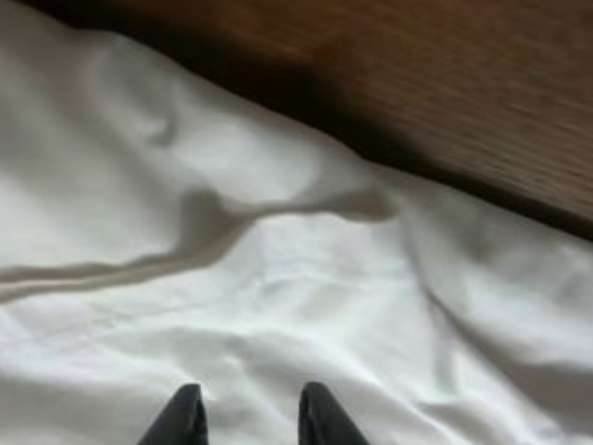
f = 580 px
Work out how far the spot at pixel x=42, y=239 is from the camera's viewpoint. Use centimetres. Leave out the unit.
14.4

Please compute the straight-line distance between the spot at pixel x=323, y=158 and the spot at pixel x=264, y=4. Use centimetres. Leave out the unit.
3.7

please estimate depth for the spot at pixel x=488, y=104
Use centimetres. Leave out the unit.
13.9

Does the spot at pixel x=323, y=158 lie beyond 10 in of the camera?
no

